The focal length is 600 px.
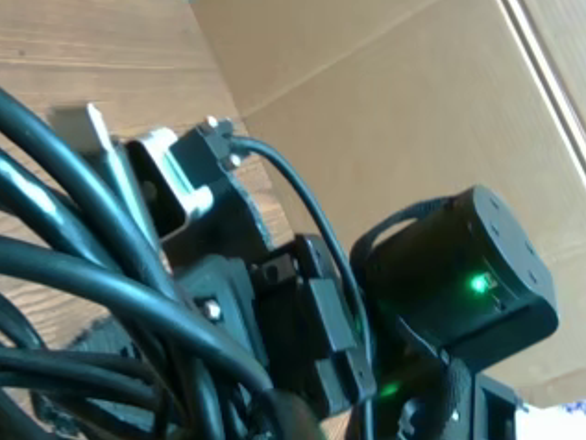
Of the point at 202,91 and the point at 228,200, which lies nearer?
the point at 228,200

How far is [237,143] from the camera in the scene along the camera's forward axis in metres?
0.26

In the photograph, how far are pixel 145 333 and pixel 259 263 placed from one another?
13.9 cm

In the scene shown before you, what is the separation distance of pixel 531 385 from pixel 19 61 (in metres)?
0.82

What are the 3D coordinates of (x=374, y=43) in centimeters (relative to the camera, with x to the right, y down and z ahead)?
(11.5, -25.5, 89.8)

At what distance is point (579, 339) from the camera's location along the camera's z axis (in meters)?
0.89

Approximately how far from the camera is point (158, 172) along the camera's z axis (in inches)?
9.23

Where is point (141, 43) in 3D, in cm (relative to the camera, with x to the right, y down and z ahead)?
(-20.6, -23.8, 80.5)

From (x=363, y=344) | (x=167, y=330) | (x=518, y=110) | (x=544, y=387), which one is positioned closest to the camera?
(x=167, y=330)

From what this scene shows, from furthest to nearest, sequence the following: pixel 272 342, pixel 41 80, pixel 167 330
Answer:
1. pixel 41 80
2. pixel 272 342
3. pixel 167 330

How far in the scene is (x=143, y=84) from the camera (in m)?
0.77

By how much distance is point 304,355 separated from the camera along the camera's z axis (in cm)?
20.9

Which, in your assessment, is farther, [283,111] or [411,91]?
[283,111]

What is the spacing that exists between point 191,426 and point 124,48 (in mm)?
746

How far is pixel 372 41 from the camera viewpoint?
898 millimetres

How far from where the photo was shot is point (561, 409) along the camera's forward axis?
91.3 cm

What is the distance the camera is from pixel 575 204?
85.6 centimetres

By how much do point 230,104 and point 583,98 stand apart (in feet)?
1.64

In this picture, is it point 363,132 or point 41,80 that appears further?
point 363,132

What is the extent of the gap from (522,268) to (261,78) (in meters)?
0.76

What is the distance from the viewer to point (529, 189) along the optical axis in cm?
87.0

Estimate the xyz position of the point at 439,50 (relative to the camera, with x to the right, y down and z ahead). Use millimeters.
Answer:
(201, -235, 872)

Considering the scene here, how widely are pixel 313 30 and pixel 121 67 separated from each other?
31.9 cm
